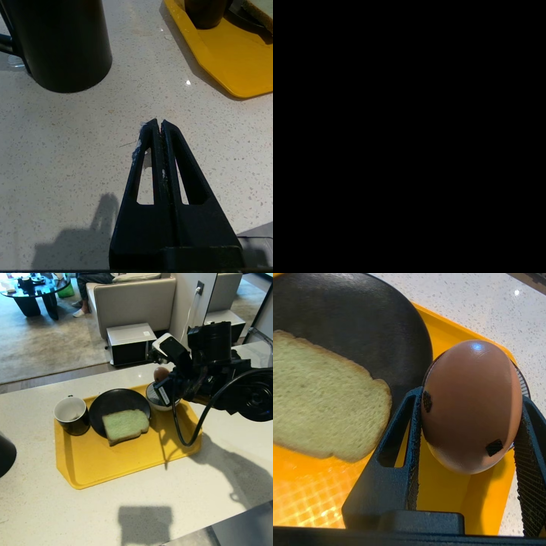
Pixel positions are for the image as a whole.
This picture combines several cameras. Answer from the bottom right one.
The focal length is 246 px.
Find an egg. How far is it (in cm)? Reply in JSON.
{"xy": [471, 405], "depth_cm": 8.7}
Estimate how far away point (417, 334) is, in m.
0.28
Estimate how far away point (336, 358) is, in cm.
24.8
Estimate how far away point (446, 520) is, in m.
0.06
